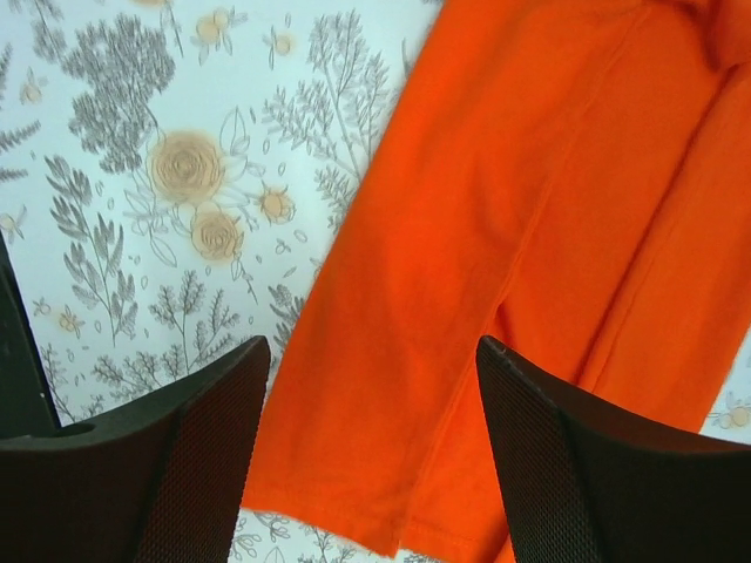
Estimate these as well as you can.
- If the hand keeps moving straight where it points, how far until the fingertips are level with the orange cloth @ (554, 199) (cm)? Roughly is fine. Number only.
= 13
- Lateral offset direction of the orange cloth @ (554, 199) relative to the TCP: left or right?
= right
